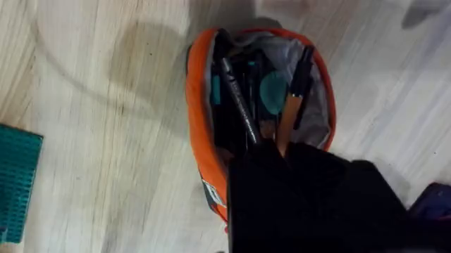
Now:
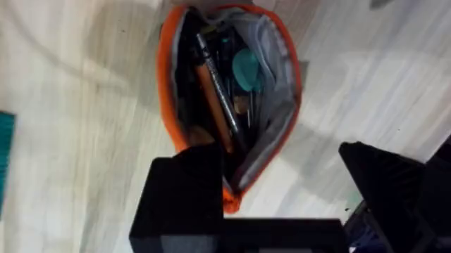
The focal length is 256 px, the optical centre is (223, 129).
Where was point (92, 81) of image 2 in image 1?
[117, 103]
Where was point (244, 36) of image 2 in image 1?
[272, 59]
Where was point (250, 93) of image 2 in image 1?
[277, 116]
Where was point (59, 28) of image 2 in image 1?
[88, 52]
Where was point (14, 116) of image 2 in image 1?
[41, 138]
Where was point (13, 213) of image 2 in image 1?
[34, 233]
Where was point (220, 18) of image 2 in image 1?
[247, 41]
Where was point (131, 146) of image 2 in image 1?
[153, 168]
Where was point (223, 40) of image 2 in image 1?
[249, 63]
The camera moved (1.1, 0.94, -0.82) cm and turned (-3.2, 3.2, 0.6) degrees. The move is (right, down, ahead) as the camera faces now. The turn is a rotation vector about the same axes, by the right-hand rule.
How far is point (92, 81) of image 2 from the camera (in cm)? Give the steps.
Match in image 1: (117, 103)
Lens distortion: small
Corrected for the turn = (117, 103) rotated by (3.2, -3.2, -0.6) degrees = (99, 89)
Parallax in y = 89 - 81 = 8 px, too small to triangulate
Depth by eye ~ 25.9 cm
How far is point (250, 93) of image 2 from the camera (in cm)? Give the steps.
Match in image 1: (277, 116)
Lens distortion: small
Corrected for the turn = (277, 116) rotated by (3.2, -3.2, -0.6) degrees = (262, 101)
Parallax in x = 262 - 250 = 12 px
Pixels from centre = 262 - 223 = 39 px
Depth = (focal length * move right - pixels from centre * move ahead) / parallax = (256 * 1.1 - 39 * (-0.82)) / 12 = (281.6 - (-31.98)) / 12 = 313.58 / 12 = 26.1 cm
